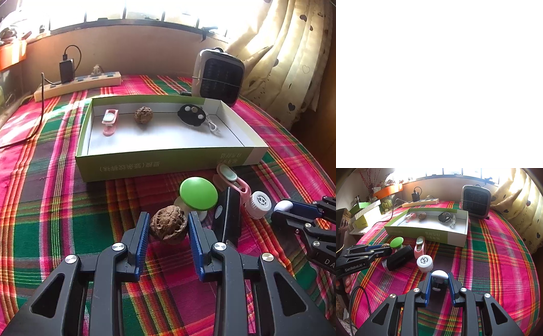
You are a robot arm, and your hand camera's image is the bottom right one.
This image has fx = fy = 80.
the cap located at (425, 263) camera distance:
12.8 cm.
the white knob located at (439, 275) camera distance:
11.1 cm.
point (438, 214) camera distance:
27.0 cm.
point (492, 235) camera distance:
19.8 cm.
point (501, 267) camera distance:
13.0 cm.
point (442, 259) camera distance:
15.3 cm.
